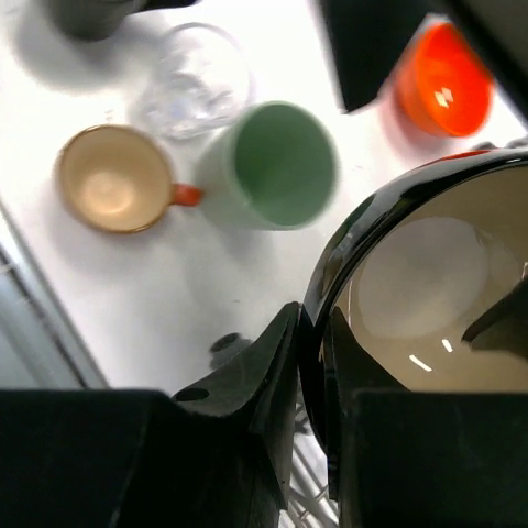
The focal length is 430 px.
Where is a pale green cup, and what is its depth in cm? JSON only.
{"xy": [268, 169], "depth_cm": 32.8}
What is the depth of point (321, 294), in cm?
12.5
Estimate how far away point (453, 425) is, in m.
0.032
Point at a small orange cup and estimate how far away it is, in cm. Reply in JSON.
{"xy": [444, 85], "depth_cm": 46.6}
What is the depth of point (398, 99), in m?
0.458
